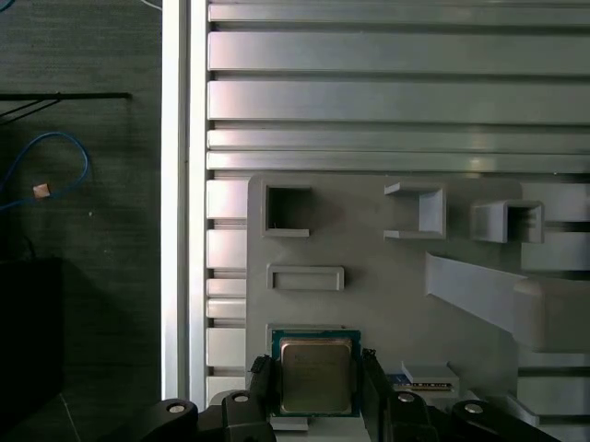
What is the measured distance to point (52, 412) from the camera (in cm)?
113.5

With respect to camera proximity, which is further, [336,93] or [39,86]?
[39,86]

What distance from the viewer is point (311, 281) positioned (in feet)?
0.911

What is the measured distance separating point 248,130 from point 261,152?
0.82 inches

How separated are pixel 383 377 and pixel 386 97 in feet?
0.753

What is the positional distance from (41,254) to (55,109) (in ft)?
1.518

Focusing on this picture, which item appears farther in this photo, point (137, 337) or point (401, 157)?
point (137, 337)

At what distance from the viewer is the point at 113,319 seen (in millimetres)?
1130

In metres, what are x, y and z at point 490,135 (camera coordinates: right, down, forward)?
(0.158, -0.073, 0.293)

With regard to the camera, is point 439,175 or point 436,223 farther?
point 439,175

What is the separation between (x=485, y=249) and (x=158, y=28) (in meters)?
1.205

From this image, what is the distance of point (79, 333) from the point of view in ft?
3.703

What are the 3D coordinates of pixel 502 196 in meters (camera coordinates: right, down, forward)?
(0.165, -0.023, 0.288)

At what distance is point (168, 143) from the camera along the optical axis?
292 mm

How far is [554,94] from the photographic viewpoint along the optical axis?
0.292m

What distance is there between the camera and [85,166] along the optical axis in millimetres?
1141

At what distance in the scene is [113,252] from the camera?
113.4 centimetres
